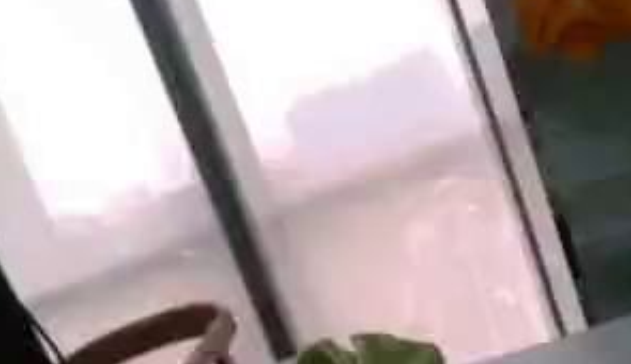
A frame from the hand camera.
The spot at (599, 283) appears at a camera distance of 146 cm.
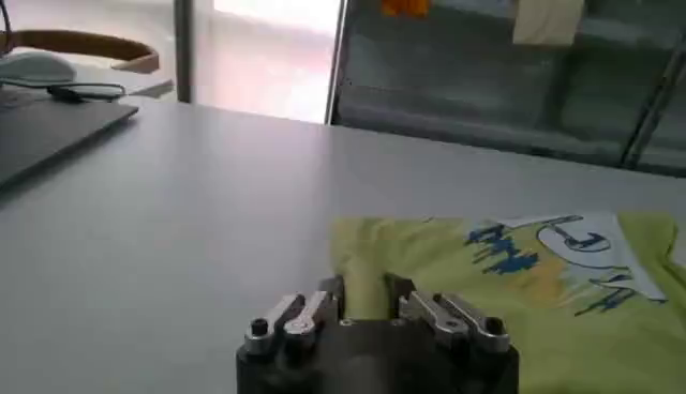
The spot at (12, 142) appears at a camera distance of 31 cm.
